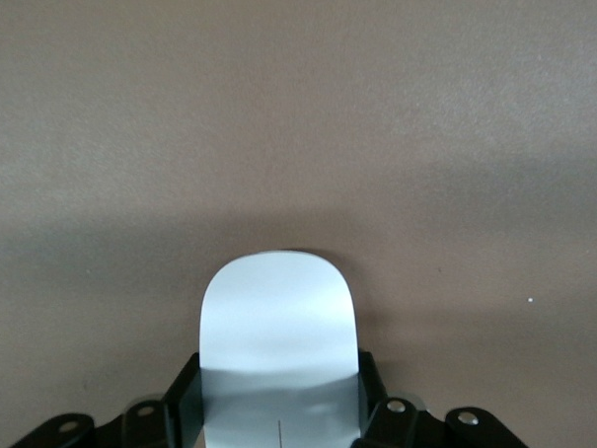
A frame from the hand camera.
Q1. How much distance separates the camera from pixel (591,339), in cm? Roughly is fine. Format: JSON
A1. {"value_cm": 15}

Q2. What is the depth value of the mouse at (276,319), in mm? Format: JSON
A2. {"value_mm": 144}

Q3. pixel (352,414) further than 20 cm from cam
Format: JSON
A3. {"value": false}

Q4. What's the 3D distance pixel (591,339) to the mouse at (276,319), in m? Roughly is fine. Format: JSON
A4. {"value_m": 0.12}

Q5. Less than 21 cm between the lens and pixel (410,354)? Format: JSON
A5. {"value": true}

